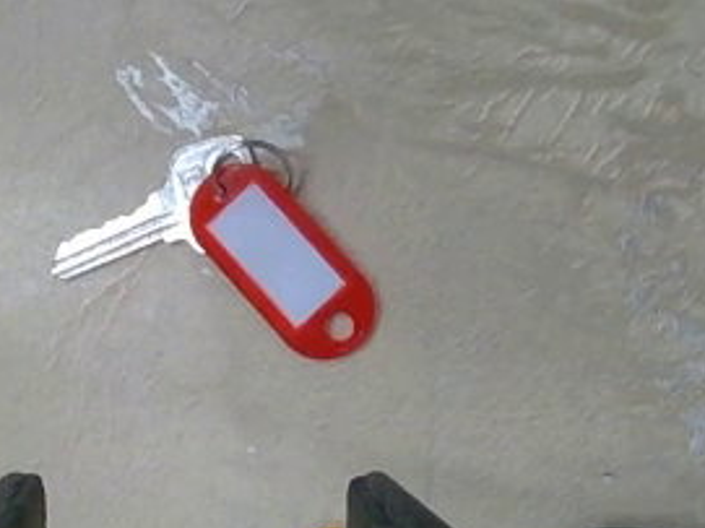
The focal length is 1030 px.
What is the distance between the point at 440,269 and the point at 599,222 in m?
0.033

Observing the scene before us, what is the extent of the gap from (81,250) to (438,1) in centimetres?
9.4

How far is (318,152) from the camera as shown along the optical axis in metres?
0.226

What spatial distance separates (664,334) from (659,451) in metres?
0.024

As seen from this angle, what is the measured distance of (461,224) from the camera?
8.69 inches

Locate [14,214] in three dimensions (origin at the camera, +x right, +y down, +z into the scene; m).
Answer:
(-0.079, -0.012, 0.235)

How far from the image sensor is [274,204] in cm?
22.2

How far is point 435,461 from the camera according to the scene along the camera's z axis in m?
0.219

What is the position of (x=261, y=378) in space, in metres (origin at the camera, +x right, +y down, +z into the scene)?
(-0.020, 0.025, 0.225)

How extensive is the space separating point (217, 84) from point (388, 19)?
1.54 inches

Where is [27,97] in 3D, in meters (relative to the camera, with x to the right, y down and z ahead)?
(-0.076, -0.039, 0.236)

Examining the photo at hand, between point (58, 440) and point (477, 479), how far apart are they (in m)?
0.095

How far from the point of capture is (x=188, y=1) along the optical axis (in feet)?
0.759

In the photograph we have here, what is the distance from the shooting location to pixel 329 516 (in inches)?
8.70

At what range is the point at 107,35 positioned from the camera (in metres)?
0.234

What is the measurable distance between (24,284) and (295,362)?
0.067 m

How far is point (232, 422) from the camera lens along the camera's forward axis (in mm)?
225

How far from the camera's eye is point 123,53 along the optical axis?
0.764ft
